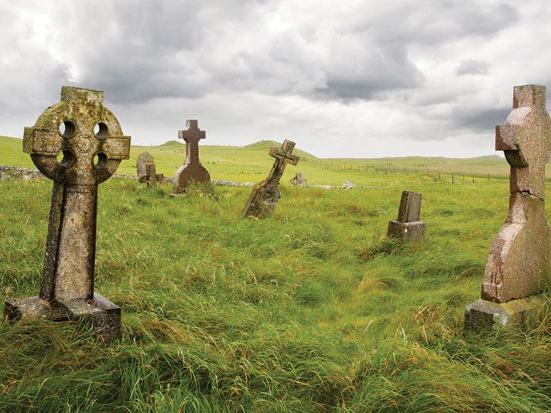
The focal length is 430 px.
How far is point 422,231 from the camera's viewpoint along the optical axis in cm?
957

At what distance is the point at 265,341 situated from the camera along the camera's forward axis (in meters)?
3.99

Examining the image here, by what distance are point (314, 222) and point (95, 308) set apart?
6935mm

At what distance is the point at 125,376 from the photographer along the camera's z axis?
3322 millimetres

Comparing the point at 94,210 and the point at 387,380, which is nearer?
the point at 387,380

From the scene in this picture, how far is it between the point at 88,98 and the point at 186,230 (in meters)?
5.03

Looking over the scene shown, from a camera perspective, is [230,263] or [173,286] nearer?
[173,286]

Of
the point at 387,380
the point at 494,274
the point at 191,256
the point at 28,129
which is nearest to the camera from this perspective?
the point at 387,380

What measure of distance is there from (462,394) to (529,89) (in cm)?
401

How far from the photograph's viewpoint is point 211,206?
1146 centimetres

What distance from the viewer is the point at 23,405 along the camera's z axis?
292 centimetres

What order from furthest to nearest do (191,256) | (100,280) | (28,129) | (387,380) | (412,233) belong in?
(412,233) → (191,256) → (100,280) → (28,129) → (387,380)

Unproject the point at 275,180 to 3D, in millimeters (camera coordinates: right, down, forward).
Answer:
(12, -703, 11619)

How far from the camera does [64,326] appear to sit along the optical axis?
382 centimetres

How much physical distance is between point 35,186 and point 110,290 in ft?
24.5

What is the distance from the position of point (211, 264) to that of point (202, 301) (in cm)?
134

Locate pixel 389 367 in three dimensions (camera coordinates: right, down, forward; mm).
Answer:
(957, 1353, 3573)

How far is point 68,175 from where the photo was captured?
4.15 meters

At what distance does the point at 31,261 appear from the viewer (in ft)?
19.8

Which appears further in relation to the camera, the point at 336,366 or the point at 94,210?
the point at 94,210

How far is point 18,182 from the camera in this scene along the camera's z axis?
472 inches

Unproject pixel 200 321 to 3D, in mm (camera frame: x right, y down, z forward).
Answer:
(-784, 1207, 4509)

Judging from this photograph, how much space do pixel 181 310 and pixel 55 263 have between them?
4.45ft
